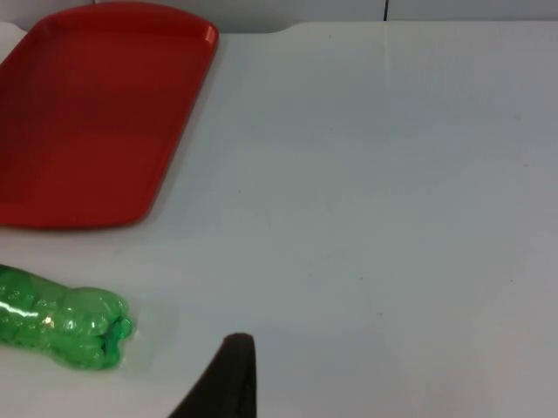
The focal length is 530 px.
### What's the as-the-crow-flies distance from the point at 130,397 to the tray at 87,114 (inches)?
As the crow flies, the point at 130,397 to the tray at 87,114 is 13.8 inches.

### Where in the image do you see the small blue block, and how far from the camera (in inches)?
I can't tell, because I don't see any small blue block.

